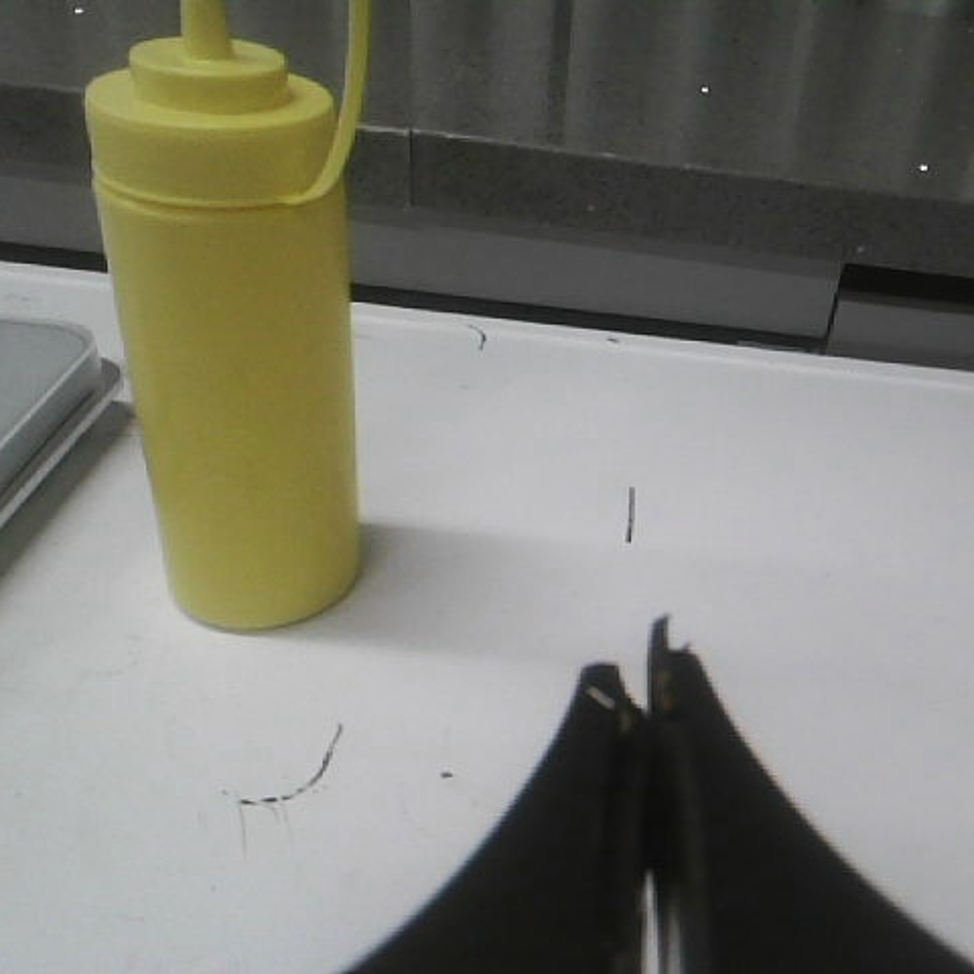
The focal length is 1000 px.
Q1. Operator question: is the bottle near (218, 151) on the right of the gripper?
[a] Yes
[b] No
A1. [b] No

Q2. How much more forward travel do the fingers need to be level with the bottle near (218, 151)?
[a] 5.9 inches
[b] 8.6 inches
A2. [a] 5.9 inches

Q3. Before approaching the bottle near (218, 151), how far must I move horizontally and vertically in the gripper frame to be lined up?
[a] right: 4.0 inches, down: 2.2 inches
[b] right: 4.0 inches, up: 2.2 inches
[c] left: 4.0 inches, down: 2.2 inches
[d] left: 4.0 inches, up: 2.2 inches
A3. [d] left: 4.0 inches, up: 2.2 inches

